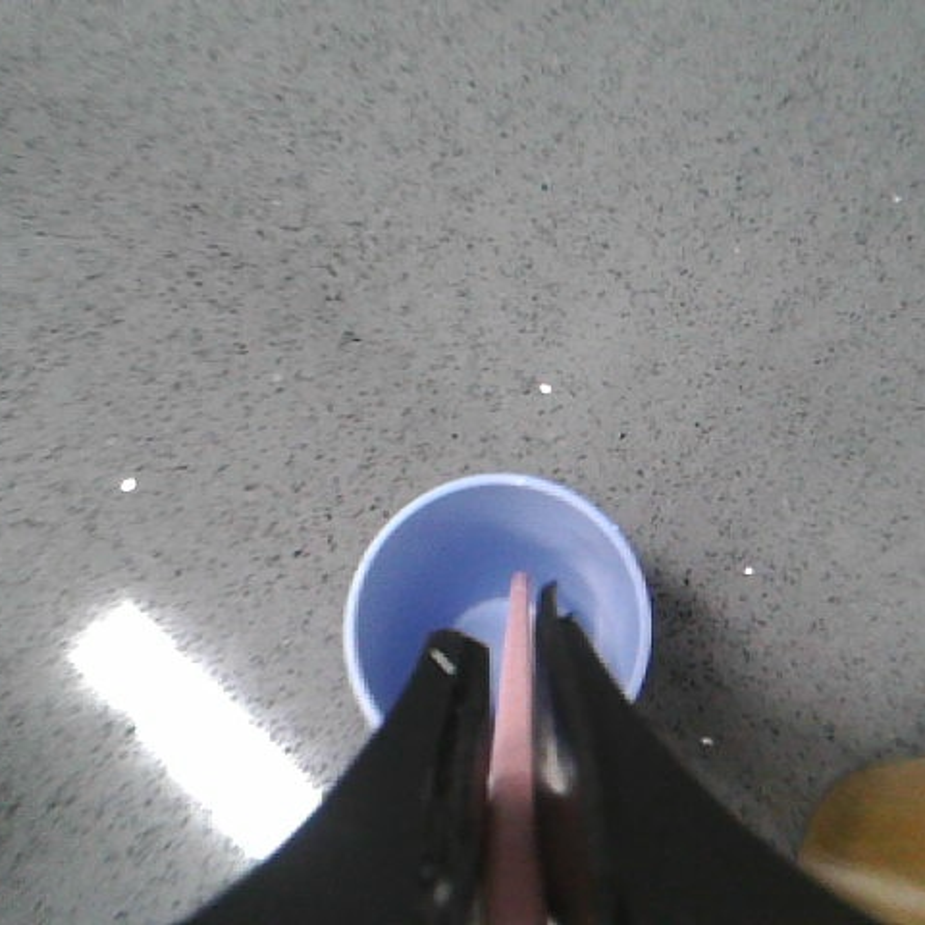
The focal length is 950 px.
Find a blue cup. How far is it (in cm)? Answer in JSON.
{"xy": [424, 573], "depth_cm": 28.3}
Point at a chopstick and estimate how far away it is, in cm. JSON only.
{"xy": [513, 731], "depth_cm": 9.7}
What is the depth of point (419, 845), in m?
0.070
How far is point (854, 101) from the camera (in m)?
0.426
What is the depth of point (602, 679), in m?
0.097
